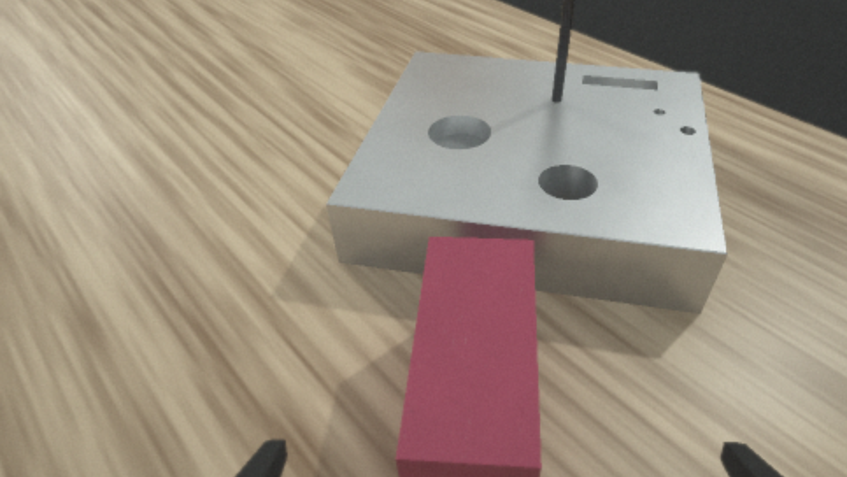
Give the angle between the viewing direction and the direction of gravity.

49°

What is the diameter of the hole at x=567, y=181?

2.3 cm

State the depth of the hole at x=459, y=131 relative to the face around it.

1.0 cm

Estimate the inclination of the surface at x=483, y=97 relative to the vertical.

90°

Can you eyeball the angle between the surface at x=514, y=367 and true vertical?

90°

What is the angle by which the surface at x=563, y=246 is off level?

90°

